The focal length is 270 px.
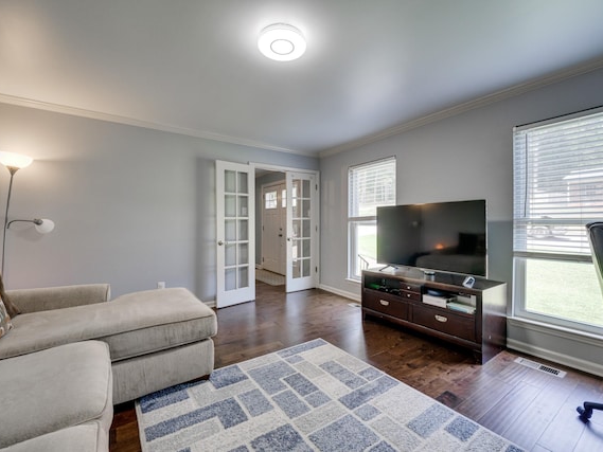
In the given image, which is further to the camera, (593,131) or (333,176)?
(333,176)

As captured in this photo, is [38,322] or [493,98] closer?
[38,322]

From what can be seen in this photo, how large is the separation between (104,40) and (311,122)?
2.06 m

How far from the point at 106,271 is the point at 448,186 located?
12.9 feet

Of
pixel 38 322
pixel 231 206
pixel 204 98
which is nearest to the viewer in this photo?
pixel 38 322

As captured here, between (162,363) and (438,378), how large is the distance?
196 centimetres

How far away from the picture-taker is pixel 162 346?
1832mm

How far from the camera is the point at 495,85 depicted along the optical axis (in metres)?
2.40

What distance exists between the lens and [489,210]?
2.64 metres

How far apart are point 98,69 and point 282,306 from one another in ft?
10.4

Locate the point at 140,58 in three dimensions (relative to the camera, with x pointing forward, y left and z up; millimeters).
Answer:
(2070, 1202, 1252)

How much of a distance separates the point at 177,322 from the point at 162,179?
2223 mm

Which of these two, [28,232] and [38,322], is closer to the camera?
[38,322]

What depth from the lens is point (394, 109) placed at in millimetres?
2960

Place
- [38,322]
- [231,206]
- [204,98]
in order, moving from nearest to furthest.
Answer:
[38,322]
[204,98]
[231,206]

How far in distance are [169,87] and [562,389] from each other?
3911 mm

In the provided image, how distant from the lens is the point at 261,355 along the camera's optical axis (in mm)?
2406

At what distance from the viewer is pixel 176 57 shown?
2051 millimetres

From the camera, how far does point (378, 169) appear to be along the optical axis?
12.7ft

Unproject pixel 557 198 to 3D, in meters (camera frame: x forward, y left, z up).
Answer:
(2.27, -2.16, 0.23)

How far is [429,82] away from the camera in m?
2.37

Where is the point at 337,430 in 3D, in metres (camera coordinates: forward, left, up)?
(1.52, -0.20, -1.13)

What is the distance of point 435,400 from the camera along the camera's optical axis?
1.77 metres
